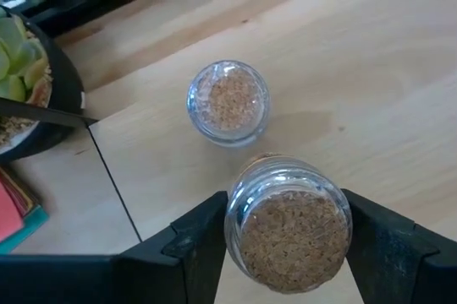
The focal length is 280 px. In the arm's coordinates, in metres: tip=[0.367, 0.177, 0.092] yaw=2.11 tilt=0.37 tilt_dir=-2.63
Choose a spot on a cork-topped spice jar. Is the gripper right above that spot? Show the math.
Cork-topped spice jar: pixel (288, 219)
Spot straight below the gripper: (280, 201)
Gap right in the picture ≈ -0.001 m
Gap up in the picture ≈ 0.001 m
Picture right, in the arm's axes = (cos(yaw), sin(yaw)) = (cos(2.11), sin(2.11)) = (-0.513, 0.858)
Picture up, in the arm's axes = (-sin(yaw), cos(yaw)) = (-0.858, -0.513)
Move = gap right × picture right + gap up × picture up = -0.001 × (-0.513, 0.858) + 0.001 × (-0.858, -0.513) = (0.000, -0.001) m
Target = tip + move = (0.367, 0.177) + (0.000, -0.001) = (0.367, 0.176) m
Length of the move = √(0.000² + (-0.001)²) = 0.001 m
Lined up (within 0.02 m)? 0.001 < 0.02, so yes
